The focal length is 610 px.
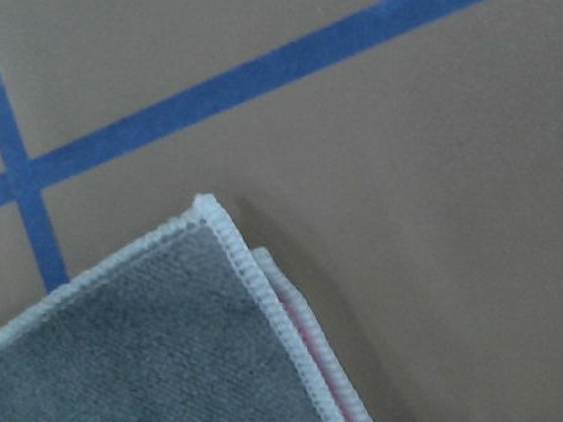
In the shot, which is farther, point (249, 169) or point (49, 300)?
point (49, 300)

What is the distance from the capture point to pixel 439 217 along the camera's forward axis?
15.6cm

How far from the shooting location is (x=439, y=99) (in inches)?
5.99

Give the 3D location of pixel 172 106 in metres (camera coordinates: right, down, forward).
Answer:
(-0.032, -0.030, 0.177)

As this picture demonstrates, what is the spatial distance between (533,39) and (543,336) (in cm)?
7.3

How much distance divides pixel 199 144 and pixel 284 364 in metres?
0.066

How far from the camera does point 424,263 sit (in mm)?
158

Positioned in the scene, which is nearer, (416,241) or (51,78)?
(416,241)

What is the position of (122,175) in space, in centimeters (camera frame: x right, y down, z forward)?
(-4.8, -1.1, 18.6)

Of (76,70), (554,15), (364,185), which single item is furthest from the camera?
(76,70)

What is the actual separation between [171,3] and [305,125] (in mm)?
53

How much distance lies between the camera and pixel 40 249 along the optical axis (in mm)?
199

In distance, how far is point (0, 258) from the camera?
0.205m

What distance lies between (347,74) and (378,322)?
0.218ft

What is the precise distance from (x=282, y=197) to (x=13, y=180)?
92 millimetres

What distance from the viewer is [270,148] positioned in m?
0.169

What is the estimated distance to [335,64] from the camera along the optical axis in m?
0.160

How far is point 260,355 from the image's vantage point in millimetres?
173

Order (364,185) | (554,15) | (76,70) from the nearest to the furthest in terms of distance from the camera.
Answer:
(554,15)
(364,185)
(76,70)

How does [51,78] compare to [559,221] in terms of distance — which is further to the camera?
[51,78]

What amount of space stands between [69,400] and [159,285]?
51 mm

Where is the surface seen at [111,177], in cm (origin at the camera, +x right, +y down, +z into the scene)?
(-5.2, -1.0, 18.7)

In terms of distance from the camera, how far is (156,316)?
181 millimetres
